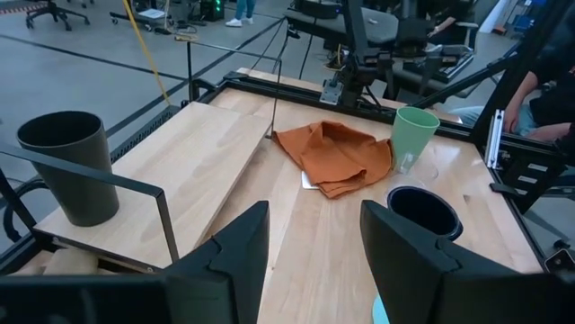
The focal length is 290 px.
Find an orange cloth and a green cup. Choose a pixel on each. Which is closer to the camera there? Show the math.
Orange cloth: pixel (344, 160), depth ≈ 62.3 cm
Green cup: pixel (408, 126), depth ≈ 56.3 cm
Depths: 56.3 < 62.3
Answer: green cup
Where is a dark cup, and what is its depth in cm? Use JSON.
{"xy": [416, 203], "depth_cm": 45.9}
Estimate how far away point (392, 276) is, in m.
0.08
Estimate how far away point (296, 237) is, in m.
0.46
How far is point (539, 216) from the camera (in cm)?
179.6
